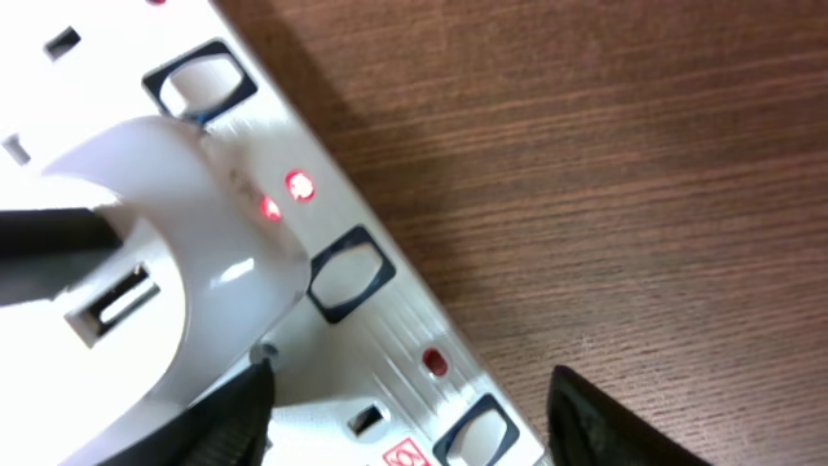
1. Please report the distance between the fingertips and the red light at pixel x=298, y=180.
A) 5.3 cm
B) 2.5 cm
A
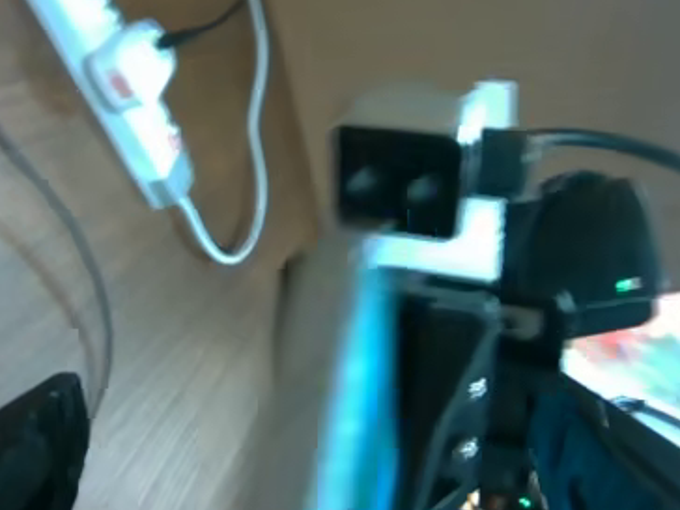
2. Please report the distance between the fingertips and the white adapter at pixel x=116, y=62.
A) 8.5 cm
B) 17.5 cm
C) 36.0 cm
C
